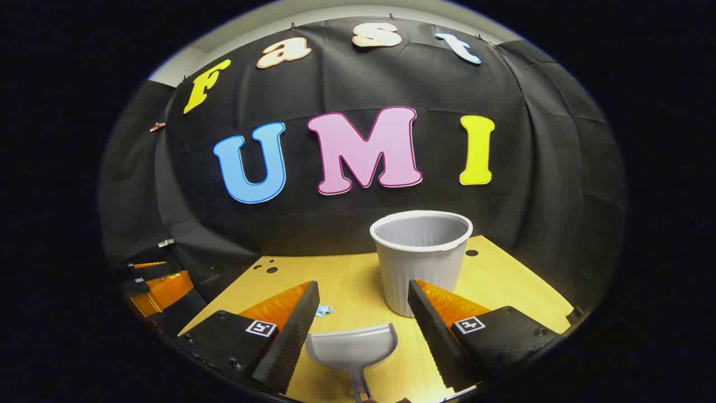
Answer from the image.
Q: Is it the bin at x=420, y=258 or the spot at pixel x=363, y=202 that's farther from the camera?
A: the spot at pixel x=363, y=202
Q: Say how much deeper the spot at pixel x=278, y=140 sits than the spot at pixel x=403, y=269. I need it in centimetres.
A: approximately 27.2cm
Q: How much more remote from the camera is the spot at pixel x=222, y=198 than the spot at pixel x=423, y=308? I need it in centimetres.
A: approximately 52.4cm
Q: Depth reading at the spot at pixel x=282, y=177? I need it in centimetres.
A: approximately 61.2cm
